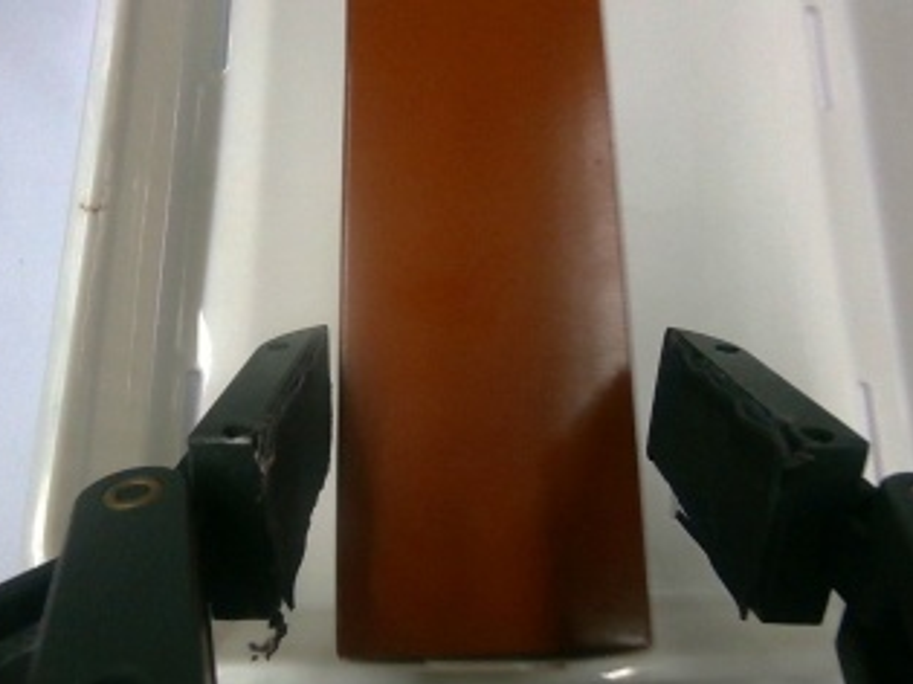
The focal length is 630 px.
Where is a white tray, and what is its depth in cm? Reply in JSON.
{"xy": [134, 218], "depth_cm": 13.5}
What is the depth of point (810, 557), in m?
0.070
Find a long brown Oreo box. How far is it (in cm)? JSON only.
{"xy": [476, 291], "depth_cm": 8.9}
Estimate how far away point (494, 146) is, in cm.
9.3
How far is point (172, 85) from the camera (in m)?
0.149
